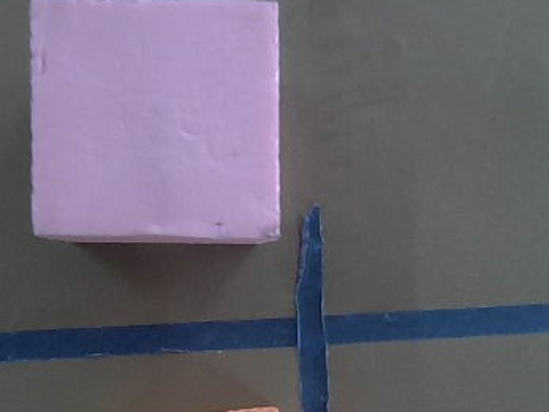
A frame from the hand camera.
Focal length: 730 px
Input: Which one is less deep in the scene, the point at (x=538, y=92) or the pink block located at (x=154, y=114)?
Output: The pink block located at (x=154, y=114)
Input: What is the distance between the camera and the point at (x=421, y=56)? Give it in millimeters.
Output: 274 millimeters
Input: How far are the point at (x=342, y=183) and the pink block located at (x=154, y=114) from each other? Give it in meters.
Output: 0.089 meters
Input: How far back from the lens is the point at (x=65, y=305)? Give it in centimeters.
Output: 24.9 centimeters
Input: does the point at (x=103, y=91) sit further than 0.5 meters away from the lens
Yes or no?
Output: No
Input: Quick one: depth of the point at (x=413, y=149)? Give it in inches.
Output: 10.6 inches
